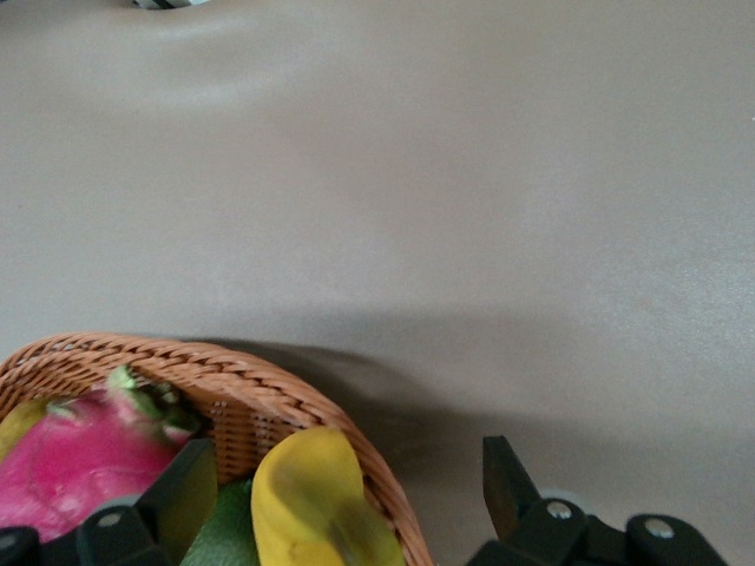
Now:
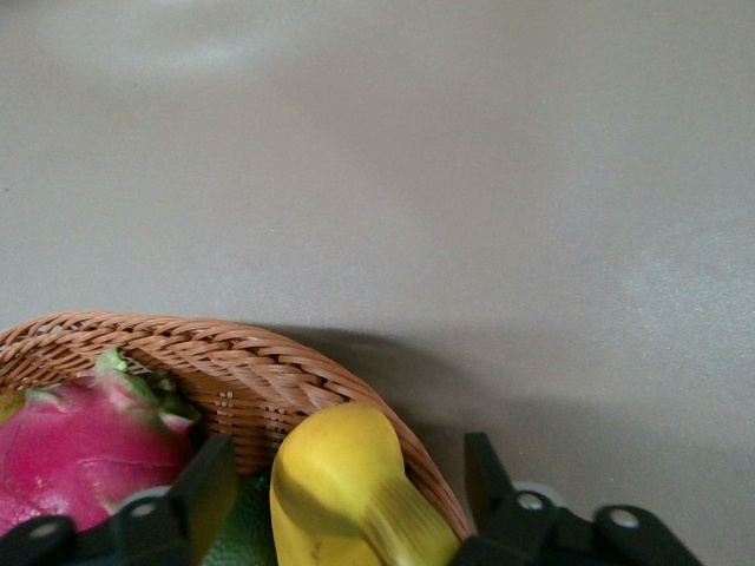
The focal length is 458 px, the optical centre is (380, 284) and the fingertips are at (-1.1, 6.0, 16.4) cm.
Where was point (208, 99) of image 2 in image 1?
[205, 130]
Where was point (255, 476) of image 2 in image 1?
[244, 479]
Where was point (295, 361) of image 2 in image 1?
[276, 384]
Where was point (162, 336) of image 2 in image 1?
[162, 358]
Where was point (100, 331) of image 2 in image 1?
[108, 352]
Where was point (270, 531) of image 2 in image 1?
[252, 532]
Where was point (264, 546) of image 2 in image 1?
[249, 542]
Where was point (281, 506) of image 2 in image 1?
[261, 512]
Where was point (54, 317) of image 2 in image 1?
[67, 337]
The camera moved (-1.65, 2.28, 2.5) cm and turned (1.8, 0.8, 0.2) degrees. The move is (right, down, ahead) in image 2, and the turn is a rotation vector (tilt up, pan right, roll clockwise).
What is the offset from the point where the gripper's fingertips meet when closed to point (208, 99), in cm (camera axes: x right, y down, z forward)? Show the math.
In image 1: (205, 130)
Lens distortion: small
Corrected for the turn = (205, 130) rotated by (-1.8, -0.8, -0.2) degrees = (199, 146)
Parallax in y = 146 − 99 = 47 px
Pixels from centre = 146 − 284 = -138 px
Depth = (focal length × move down − pixels from centre × move ahead) ÷ parallax = (458 × 2.28 − (-138) × 2.5) ÷ 47 = (1044.24 − (-345)) ÷ 47 = 1389.24 ÷ 47 = 29.6 cm
Right of the camera ≈ -11.3 cm
Down from the camera ≈ -12.1 cm
From the fingertips = (right, down, depth) − fingertips = (-11.3, -12.1, 29.6) − (-1.1, 6.0, 16.4) = (-10.2, -18.1, 13.2) cm
If I closed now, would that point be between the fingertips? no
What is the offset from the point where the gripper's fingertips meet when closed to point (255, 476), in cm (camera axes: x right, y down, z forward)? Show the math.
In image 1: (244, 479)
Lens distortion: small
Corrected for the turn = (244, 479) rotated by (-1.8, -0.8, -0.2) degrees = (236, 498)
Parallax in y = 498 − 476 = 22 px
Pixels from centre = 498 − 284 = 214 px
Depth = (focal length × move down − pixels from centre × move ahead) ÷ parallax = (458 × 2.28 − 214 × 2.5) ÷ 22 = (1044.24 − 535) ÷ 22 = 509.24 ÷ 22 = 23.1 cm
Right of the camera = (x − centre x) × depth ÷ focal length = (255 − 380) × 23.1 ÷ 458 = -6.3 cm
Down from the camera = (y − centre y) × depth ÷ focal length = (476 − 284) × 23.1 ÷ 458 = 9.7 cm
From the fingertips = (right, down, depth) − fingertips = (-6.3, 9.7, 23.1) − (-1.1, 6.0, 16.4) = (-5.2, 3.7, 6.7) cm
If I closed now, would that point be between the fingertips? no
